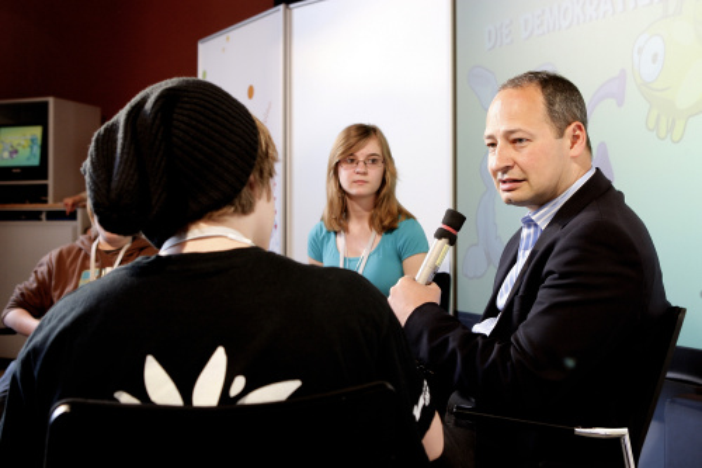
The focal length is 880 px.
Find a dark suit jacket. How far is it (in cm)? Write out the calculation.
Position in the image: (559, 319)
Opposite edges: (475, 398), (649, 235)
Size in pixels = sqrt((649 - 475)**2 + (398 - 235)**2) = 238 px
Real size ~ 44.4 cm
Depth = focal length * real size / size in pixels = 880 * 44.4 / 238 = 164.2 cm
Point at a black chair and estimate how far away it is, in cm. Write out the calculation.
Position in the image: (638, 399)
Opposite edges: (478, 427), (666, 371)
Size in pixels = sqrt((666 - 478)**2 + (427 - 371)**2) = 196 px
Real size ~ 36.2 cm
Depth = focal length * real size / size in pixels = 880 * 36.2 / 196 = 162.5 cm
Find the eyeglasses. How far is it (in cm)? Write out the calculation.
Position in the image: (355, 160)
Opposite edges: (339, 162), (382, 162)
Size in pixels = 382 - 339 = 43 px
Real size ~ 14.7 cm
Depth = focal length * real size / size in pixels = 880 * 14.7 / 43 = 300.8 cm
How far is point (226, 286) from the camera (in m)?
1.267
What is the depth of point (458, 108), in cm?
310.5
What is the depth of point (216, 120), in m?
1.297
